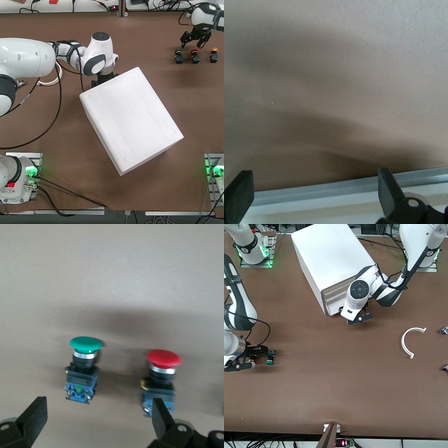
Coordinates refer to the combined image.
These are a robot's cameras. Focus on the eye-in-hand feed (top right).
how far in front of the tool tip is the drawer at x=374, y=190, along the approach Roughly 0.031 m
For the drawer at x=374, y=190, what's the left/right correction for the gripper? Right: 0.050 m
